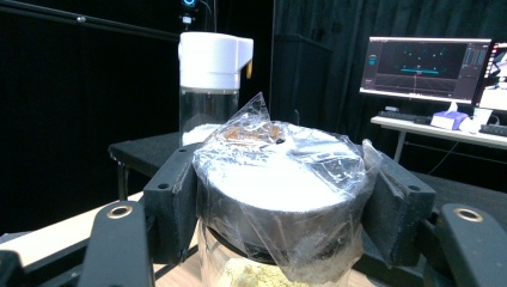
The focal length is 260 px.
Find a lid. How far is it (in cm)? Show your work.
Pixel: (215, 54)
Endpoints: (179, 59), (248, 62)
Size in the image = √((248 − 179)² + (62 − 59)²) = 69 px
Real size ≈ 6.5 cm
Distance from the camera = focal length × real size ÷ size in the image = 260 × 6.5 ÷ 69 = 24.5 cm
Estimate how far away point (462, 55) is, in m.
1.418
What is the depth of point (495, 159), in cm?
141.8
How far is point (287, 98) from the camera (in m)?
1.591
